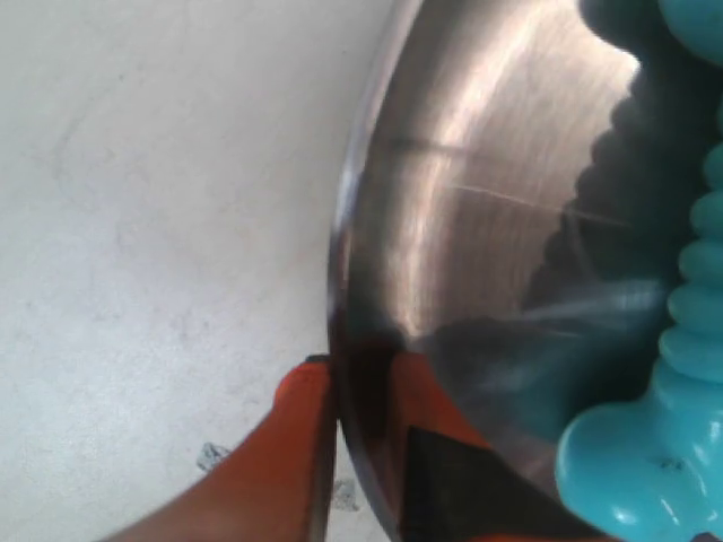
- Does the spot at (259, 297) sit beyond the 60 millimeters mark from the camera?
- yes
- Estimate depth: the spot at (577, 225). A rough figure will do. Use a full sentence.
- The spot at (577, 225) appears at a camera distance of 117 millimeters.
- How much is the distance from the spot at (251, 364) to the spot at (498, 223)? A rough figure will do. Use a full sentence.
- The estimated distance from the spot at (498, 223) to the spot at (251, 364) is 68 millimeters.
- Which is further into the scene, the spot at (489, 293) or the spot at (129, 430)? Use a full sentence.
- Between the spot at (489, 293) and the spot at (129, 430), the greater distance from the camera belongs to the spot at (129, 430).
- Tell me how far into the scene the spot at (251, 112) sits, measured from the camera. A rough figure will do. Use a full sentence.
- Seen from the camera, the spot at (251, 112) lies at a depth of 121 millimeters.
- Is the spot at (251, 364) farther from the camera than the spot at (498, 223), or is it the other way around? Use a full sentence.
- Between the spot at (498, 223) and the spot at (251, 364), the one that lies farther from the camera is the spot at (251, 364).
